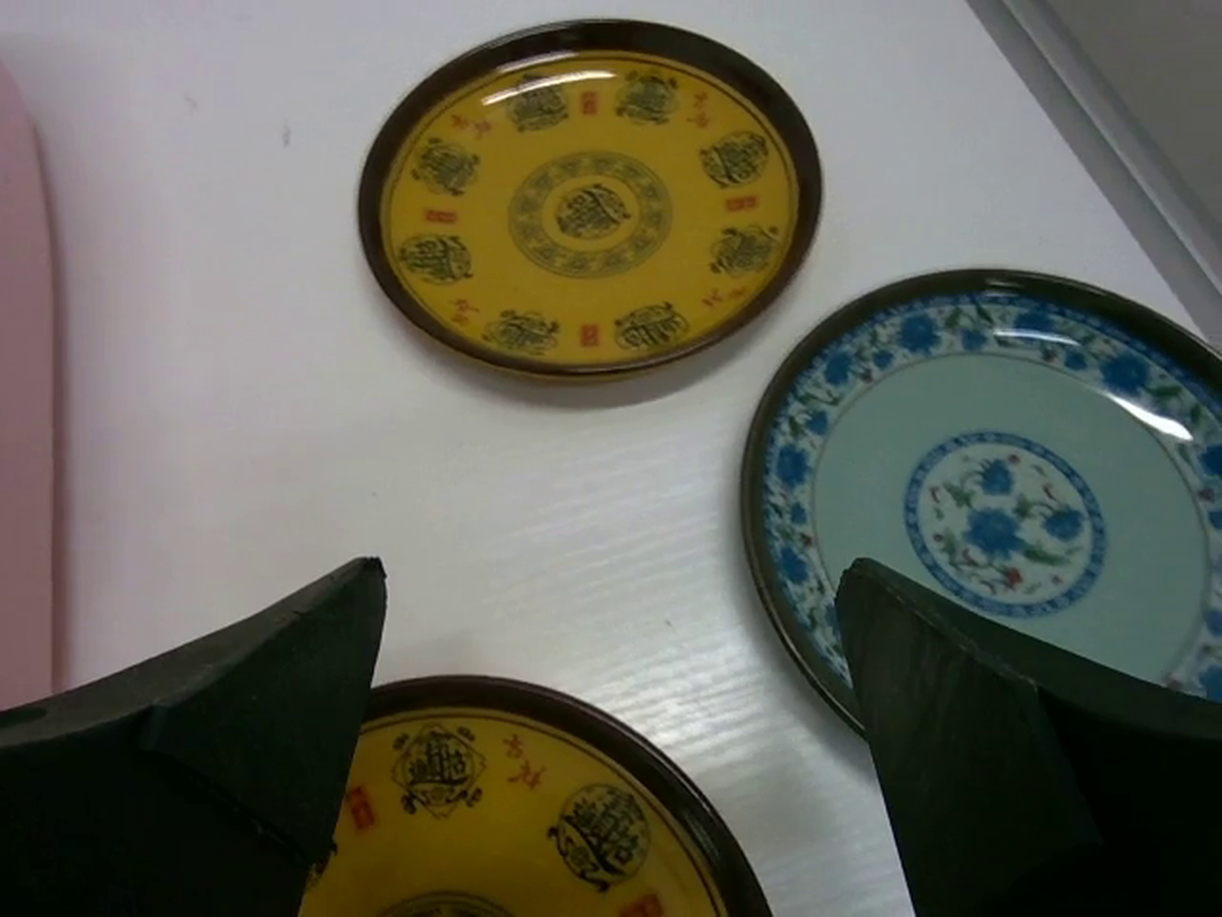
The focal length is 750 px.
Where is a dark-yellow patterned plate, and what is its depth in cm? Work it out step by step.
Position in the image: (592, 195)
Endpoints: (359, 198), (820, 198)
Span in the image = 820 - 359 = 461 px
True span: about 15.0 cm
Distance = focal length * true span / span in the image = 750 * 15.0 / 461 = 24.4 cm
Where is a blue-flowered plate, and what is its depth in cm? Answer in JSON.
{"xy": [999, 434], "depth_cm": 21.2}
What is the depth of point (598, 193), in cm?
25.2
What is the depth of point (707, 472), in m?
0.212
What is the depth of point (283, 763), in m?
0.104
